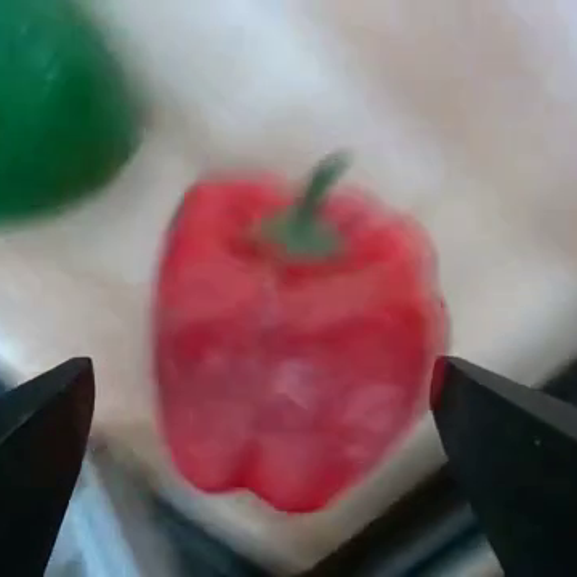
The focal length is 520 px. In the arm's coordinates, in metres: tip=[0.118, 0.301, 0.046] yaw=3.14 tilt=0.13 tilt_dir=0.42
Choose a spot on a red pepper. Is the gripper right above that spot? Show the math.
Red pepper: at (294, 356)
Where the gripper would land: (267, 380)
Error right in the image ≈ 0.005 m
Error up in the image ≈ 0.007 m
Image right, in the arm's axes = (cos(yaw), sin(yaw)) = (cos(3.14), sin(3.14)) = (-1.000, 0.002)
Image up, in the arm's axes = (-sin(yaw), cos(yaw)) = (-0.002, -1.000)
Move = error right · image right + error up · image up = 0.005 · (-1.000, 0.002) + 0.007 · (-0.002, -1.000) = (-0.005, -0.007) m
Goal = tip + move = (0.118, 0.301) + (-0.005, -0.007) = (0.113, 0.294) m
Distance to move = √((-0.005)² + (-0.007)²) = 0.009 m
Lined up (within 0.02 m)? 0.009 < 0.02, so yes
